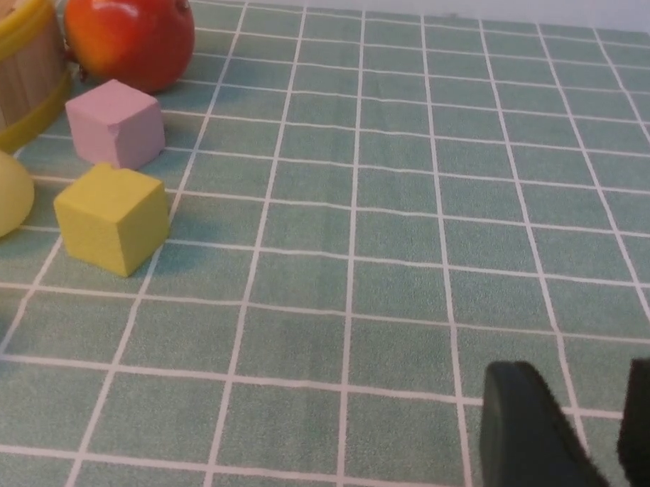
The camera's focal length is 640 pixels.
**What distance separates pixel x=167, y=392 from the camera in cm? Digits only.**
25.6

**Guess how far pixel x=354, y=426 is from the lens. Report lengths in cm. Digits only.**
25.0

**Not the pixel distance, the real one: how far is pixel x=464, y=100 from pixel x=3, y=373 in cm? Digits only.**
32.4

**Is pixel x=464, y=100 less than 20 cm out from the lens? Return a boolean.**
false

